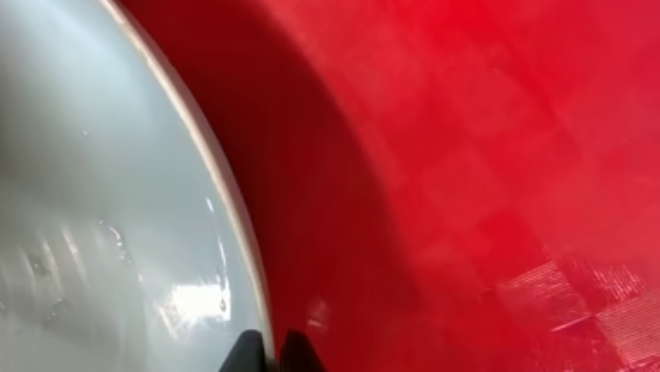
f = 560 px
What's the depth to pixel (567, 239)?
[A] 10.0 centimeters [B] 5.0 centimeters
[A] 10.0 centimeters

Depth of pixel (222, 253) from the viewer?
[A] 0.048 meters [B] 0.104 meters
[B] 0.104 meters

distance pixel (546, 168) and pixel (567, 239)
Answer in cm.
1.3 centimeters.

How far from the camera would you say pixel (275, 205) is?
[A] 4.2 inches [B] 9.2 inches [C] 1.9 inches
[A] 4.2 inches

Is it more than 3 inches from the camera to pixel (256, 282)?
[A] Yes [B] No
[A] Yes

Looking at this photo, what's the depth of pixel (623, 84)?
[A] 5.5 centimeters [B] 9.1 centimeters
[B] 9.1 centimeters

